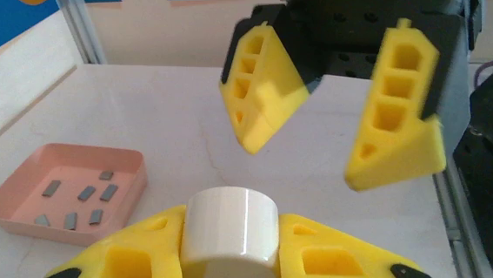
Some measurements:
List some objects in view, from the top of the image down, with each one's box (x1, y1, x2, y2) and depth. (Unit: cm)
1. small gray block: [42, 180, 61, 197]; 49.4 cm
2. small gray block: [100, 184, 118, 201]; 46.7 cm
3. small gray block: [77, 186, 96, 201]; 47.6 cm
4. small gray block: [89, 209, 103, 225]; 44.0 cm
5. small gray block: [64, 213, 77, 230]; 44.2 cm
6. small gray block: [34, 214, 50, 227]; 44.7 cm

